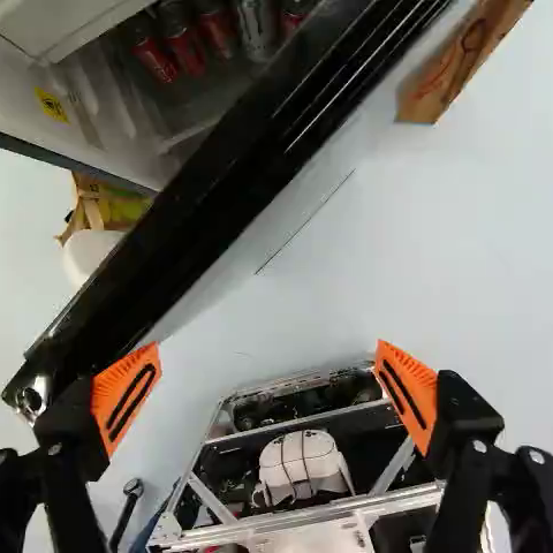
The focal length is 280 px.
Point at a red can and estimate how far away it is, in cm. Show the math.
Pixel: (182, 39)
Edge pixels: (167, 44), (193, 32)
Size in pixels = sqrt((193 - 167)**2 + (44 - 32)**2) = 29 px
Physical size ~ 4.2 cm
Depth = focal length * physical size / size in pixels = 280 * 4.2 / 29 = 40.6 cm
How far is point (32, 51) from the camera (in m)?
0.246
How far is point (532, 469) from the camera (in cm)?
9.5
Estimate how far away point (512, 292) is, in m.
0.880
